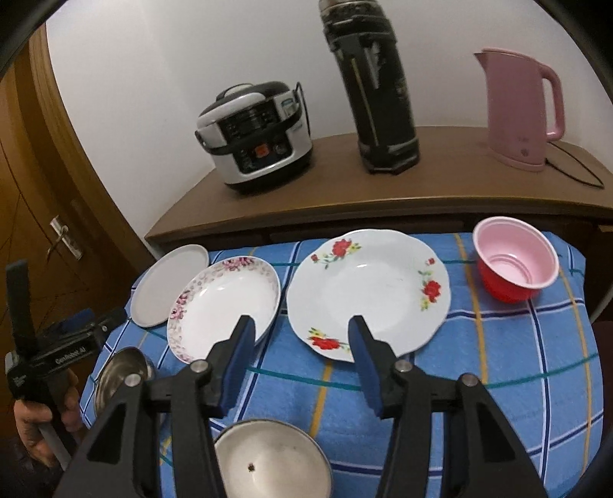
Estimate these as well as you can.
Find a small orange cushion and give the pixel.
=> Not in the image
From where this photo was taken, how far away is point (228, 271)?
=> Roughly 35.3 centimetres
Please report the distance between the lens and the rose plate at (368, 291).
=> Roughly 26.4 centimetres
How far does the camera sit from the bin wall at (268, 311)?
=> Not in frame
